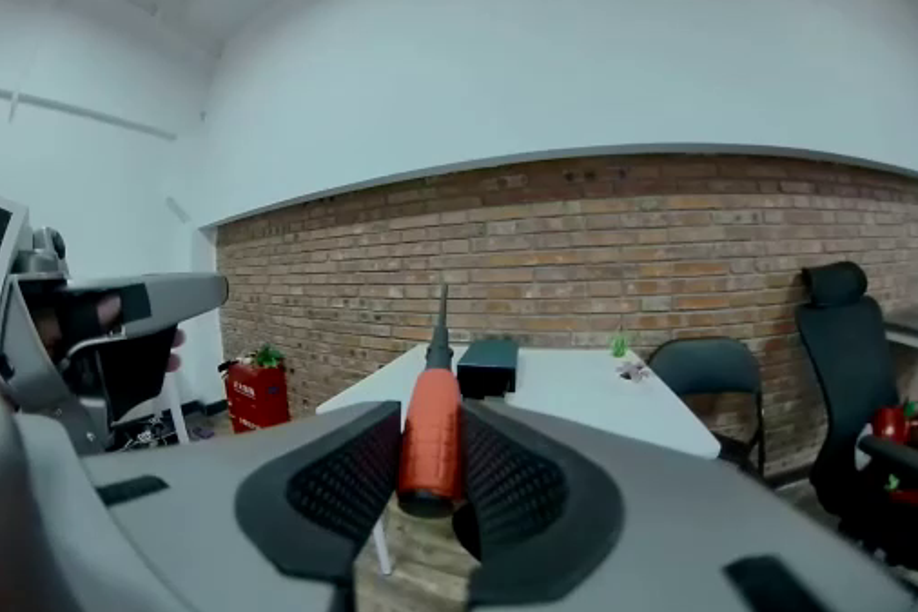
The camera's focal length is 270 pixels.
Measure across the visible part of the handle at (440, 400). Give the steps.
True span ≈ 2.1 cm
Endpoints: (410, 400), (459, 401)
Apparent span = √((459 - 410)² + (401 - 400)²) = 49 px
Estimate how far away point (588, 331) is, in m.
0.857
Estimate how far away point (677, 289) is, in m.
0.741
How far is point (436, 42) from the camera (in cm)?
92.2
